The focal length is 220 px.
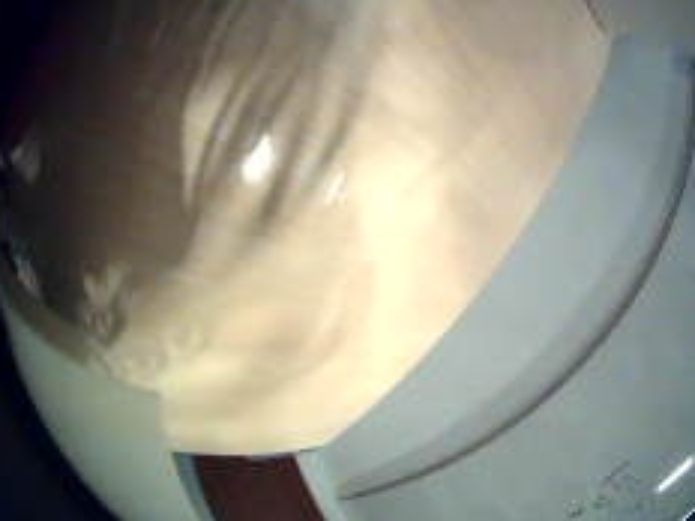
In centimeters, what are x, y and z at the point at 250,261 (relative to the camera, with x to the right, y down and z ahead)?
(-3.3, 0.1, 7.5)

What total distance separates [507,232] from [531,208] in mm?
30

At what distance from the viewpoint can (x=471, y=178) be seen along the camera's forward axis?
0.085m

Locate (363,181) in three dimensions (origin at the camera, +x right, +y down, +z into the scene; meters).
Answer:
(0.005, -0.026, 0.070)

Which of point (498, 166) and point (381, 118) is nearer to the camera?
point (381, 118)

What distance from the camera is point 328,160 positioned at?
0.205 ft

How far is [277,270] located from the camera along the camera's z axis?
0.081 m

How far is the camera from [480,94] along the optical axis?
61mm

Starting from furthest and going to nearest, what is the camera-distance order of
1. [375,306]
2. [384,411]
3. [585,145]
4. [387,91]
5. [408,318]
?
[384,411] → [585,145] → [408,318] → [375,306] → [387,91]

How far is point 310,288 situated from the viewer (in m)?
0.092

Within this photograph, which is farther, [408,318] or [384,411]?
[384,411]

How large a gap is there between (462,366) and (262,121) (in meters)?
0.707

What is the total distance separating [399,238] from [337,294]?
0.037 meters

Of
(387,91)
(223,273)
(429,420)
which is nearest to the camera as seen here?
(387,91)

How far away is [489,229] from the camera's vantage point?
114 millimetres

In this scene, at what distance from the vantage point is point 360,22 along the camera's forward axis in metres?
0.039

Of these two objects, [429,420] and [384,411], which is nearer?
[429,420]

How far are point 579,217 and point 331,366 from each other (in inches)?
23.64

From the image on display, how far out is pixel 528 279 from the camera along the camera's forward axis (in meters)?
0.444

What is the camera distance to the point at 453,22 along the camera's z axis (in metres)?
0.041

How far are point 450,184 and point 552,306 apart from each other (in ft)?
1.802

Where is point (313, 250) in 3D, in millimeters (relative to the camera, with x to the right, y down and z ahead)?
(-12, -3, 81)
